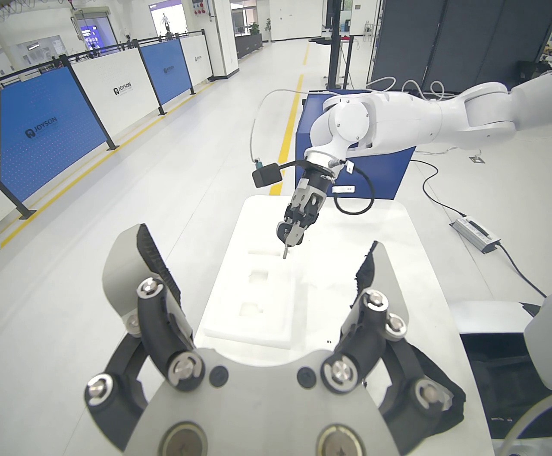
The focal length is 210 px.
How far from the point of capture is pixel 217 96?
4410mm

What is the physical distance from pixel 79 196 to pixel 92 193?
159 mm

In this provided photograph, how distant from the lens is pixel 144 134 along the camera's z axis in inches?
128.82

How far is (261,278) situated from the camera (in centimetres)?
54.5

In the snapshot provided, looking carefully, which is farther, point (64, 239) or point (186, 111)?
point (186, 111)

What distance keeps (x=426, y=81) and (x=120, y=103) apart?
4956 mm

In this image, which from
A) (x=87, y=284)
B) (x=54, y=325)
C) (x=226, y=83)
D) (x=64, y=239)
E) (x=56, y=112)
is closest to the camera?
(x=54, y=325)

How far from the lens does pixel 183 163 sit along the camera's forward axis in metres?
2.420

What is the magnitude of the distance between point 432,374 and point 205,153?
2.716m

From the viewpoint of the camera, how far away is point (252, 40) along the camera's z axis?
5.990 meters

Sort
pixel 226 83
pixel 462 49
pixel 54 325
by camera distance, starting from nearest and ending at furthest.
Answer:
pixel 54 325 → pixel 462 49 → pixel 226 83

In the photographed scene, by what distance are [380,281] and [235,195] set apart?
184.5 centimetres

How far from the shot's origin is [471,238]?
4.261 feet

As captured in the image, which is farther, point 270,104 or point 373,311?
point 270,104

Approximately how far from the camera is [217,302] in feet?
1.645

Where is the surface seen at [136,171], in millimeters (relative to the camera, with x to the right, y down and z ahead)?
(-1520, -722, 2400)

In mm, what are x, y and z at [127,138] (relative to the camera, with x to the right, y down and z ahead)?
(-2194, -1502, 3210)

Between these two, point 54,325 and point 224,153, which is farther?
point 224,153

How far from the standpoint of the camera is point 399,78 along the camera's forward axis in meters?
3.287

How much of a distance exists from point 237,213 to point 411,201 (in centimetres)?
142.6

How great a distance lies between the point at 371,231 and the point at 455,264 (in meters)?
1.021

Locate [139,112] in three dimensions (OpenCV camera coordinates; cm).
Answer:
(-211.4, -204.2, 339.2)

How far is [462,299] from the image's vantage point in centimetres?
106.5
